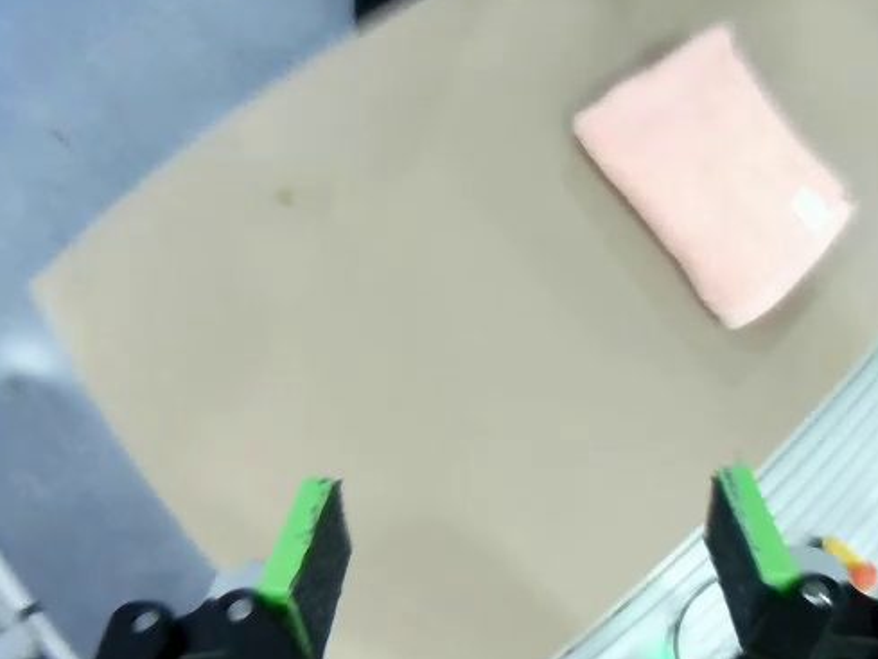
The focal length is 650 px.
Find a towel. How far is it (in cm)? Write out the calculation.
Location: (688, 135)
Opposite edges: (643, 72), (798, 279)
Size in the image = sqrt((798 - 643)**2 + (279 - 72)**2) = 259 px
True size ~ 24.8 cm
Distance = focal length * true size / size in the image = 650 * 24.8 / 259 = 62.2 cm
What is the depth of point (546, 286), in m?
0.61
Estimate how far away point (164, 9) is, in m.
1.38
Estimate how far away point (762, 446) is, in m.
0.64
